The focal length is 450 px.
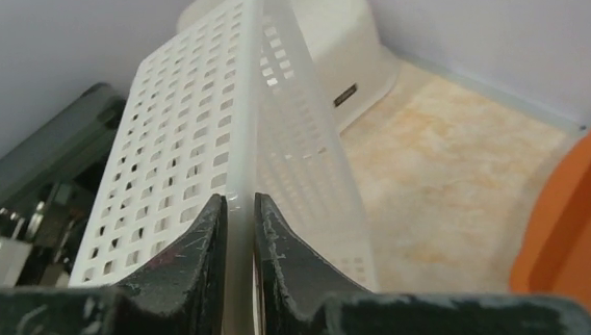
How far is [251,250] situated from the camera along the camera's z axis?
134 millimetres

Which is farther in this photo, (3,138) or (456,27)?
(3,138)

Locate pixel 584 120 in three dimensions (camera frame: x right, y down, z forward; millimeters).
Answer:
(378, -63, 620)

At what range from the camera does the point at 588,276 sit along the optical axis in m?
0.512

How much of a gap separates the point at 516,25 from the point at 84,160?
2.000 ft

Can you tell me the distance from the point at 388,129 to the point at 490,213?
0.186 meters

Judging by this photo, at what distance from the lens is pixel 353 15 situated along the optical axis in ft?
2.055

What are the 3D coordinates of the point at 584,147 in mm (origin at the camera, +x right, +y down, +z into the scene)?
(295, -22, 486)

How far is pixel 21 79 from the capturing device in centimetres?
71.0

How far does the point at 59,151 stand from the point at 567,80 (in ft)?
2.239

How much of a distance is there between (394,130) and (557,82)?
0.214 m

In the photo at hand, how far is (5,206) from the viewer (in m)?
0.584

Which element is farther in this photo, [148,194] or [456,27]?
[456,27]

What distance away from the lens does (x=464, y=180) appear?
614mm

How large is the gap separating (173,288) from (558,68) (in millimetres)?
638

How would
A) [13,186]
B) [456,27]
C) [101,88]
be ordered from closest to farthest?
[13,186], [456,27], [101,88]

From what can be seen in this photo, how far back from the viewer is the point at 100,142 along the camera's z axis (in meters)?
0.627

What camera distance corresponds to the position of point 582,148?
1.593 feet

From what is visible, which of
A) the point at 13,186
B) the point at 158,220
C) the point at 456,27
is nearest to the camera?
the point at 158,220

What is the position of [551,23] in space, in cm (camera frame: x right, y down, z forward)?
(30.2, -17.1, 54.8)

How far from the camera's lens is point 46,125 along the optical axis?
0.741m

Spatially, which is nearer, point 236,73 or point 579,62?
point 236,73

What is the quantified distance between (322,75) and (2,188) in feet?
1.601
